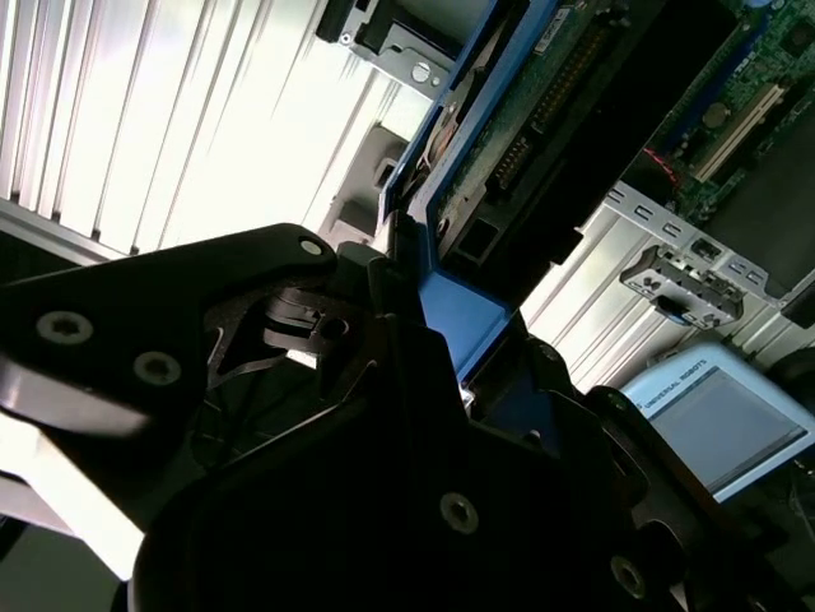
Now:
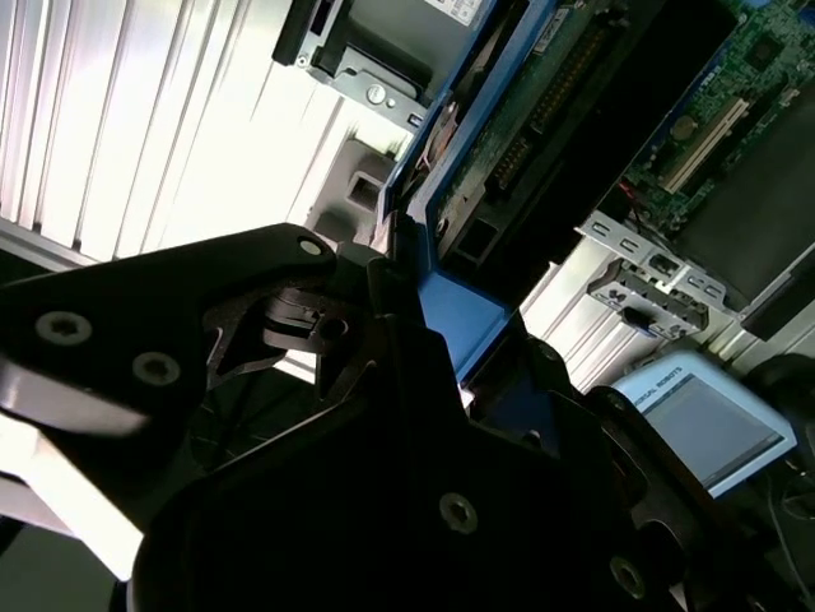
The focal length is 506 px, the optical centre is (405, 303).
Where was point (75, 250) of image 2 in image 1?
[94, 240]
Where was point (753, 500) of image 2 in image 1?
[761, 499]
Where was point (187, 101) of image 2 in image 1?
[211, 88]
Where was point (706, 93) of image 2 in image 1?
[739, 80]
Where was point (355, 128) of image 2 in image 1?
[382, 115]
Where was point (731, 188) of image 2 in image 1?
[763, 176]
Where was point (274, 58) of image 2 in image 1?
[317, 34]
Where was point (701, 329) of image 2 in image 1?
[735, 318]
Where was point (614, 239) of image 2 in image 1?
[656, 223]
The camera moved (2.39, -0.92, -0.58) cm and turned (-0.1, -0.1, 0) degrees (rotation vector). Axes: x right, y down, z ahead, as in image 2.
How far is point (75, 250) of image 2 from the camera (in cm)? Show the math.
Match in image 1: (94, 240)
Lens distortion: small
Corrected for the turn = (94, 240) rotated by (0.1, 0.1, 0) degrees = (95, 239)
Shift in x = 95 - 75 = 20 px
Pixels from centre = 95 - 405 = -310 px
Depth = (focal length * move right - pixels from centre * move ahead) / shift = (506 * 2.39 - (-310) * (-0.58)) / 20 = (1209.34 - 179.8) / 20 = 1029.54 / 20 = 51.5 cm
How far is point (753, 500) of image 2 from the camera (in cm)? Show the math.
Match in image 1: (761, 499)
Lens distortion: small
Corrected for the turn = (761, 499) rotated by (0.1, 0.1, 0) degrees = (762, 498)
Shift in x = 762 - 753 = 9 px, too small to triangulate
Estimated depth ≈ 184.8 cm
